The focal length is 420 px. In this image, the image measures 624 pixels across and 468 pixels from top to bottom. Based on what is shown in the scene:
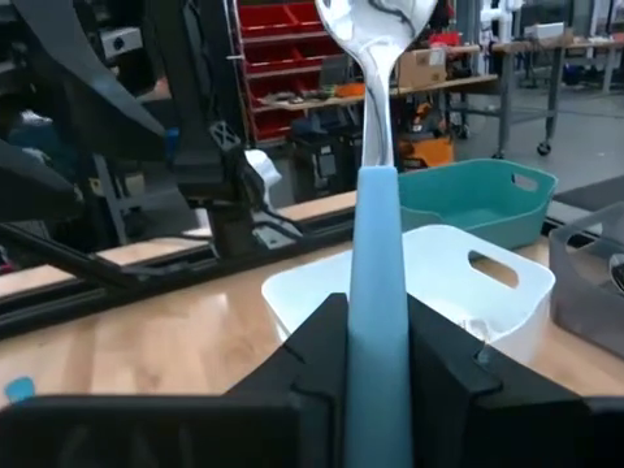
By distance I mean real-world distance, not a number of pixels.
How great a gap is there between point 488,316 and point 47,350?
16.91 inches

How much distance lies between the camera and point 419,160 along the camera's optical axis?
3087 millimetres

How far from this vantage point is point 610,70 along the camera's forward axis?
4547mm

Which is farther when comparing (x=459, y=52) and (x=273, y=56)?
(x=273, y=56)

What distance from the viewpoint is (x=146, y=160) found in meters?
0.153

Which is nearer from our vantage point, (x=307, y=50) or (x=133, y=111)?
(x=133, y=111)

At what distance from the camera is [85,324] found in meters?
0.462

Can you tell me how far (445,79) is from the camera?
124.51 inches

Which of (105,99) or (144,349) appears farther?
(144,349)

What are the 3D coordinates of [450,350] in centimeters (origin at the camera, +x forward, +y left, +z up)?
(7.1, -2.4, -2.0)

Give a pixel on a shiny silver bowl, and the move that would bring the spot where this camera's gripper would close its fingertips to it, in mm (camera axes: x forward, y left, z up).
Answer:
(386,21), offset (32, -11, 91)

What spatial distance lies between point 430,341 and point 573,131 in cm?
475.2

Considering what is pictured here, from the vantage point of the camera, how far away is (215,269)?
51.6 cm

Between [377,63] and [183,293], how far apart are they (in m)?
0.424

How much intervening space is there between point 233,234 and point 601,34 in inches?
216.86

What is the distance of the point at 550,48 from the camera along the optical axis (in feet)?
10.825

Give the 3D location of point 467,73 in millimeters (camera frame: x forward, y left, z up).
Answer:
(3387, -1275, 1315)

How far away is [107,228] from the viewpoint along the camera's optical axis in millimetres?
2448
